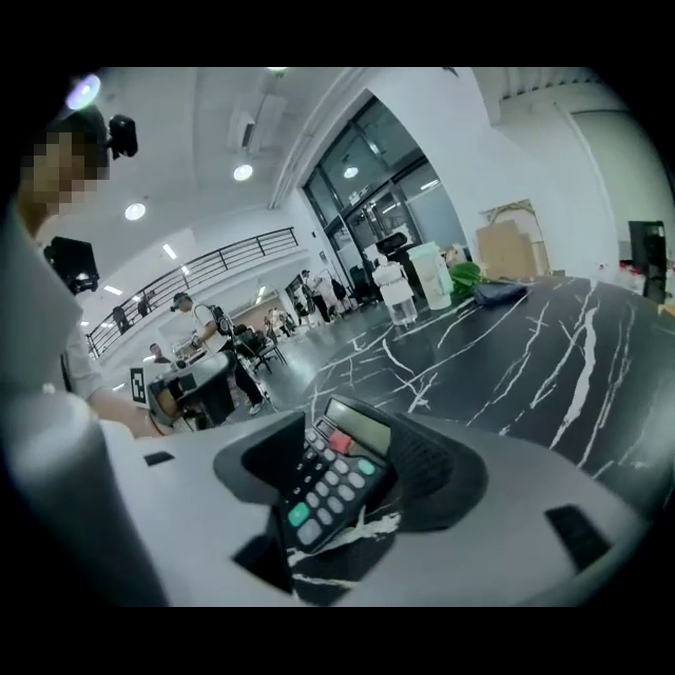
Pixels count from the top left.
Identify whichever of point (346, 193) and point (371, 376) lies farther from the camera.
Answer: point (346, 193)
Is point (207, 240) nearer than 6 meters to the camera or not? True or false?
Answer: True
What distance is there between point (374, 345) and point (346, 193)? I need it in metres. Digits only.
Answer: 4.58
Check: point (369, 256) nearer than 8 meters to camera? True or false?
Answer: True
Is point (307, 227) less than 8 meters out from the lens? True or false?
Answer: True
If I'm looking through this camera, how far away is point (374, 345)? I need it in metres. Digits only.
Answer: 0.41
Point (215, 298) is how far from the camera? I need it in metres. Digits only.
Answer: 3.69
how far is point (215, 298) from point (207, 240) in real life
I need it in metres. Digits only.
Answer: 1.69
